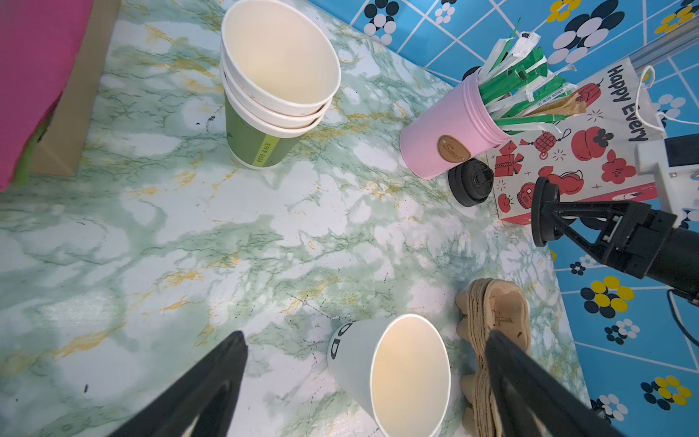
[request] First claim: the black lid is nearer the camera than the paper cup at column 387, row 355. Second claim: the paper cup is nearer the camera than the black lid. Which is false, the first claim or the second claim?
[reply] the first claim
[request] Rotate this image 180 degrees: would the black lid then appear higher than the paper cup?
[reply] no
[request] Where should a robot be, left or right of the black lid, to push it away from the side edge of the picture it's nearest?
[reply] right
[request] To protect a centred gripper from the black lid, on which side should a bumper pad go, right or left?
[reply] right
